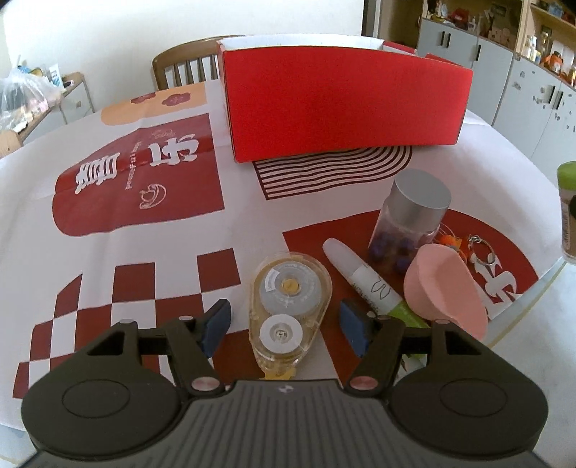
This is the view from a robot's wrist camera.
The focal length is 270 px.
Tell me how far into the scene the spot at (219, 286) sits, measured from the camera. Report lengths in centimeters. -> Around 17.8 cm.
Verify: the spot at (377, 33) has smaller depth from the camera than the spot at (366, 89). Answer yes or no. -> No.
Which one is farther, camera-wise: the spot at (223, 113) or the spot at (206, 87)? -> The spot at (206, 87).
Check whether the distance from the camera to the spot at (405, 245) is below 40 cm. Answer yes or no. -> Yes.
Next, the distance between the spot at (206, 87) and the spot at (219, 286). Report lengths in centimeters. -> Around 42.8 cm.
Could you estimate how far the spot at (144, 102) is from the camera in centimeters? -> Around 40.6 cm.
Can you measure the spot at (366, 89) to the spot at (223, 113) in centimeters? -> Around 22.2 cm.
Could you work out the distance between the spot at (405, 245) and the spot at (144, 102) in centimeters? -> Around 48.9 cm.
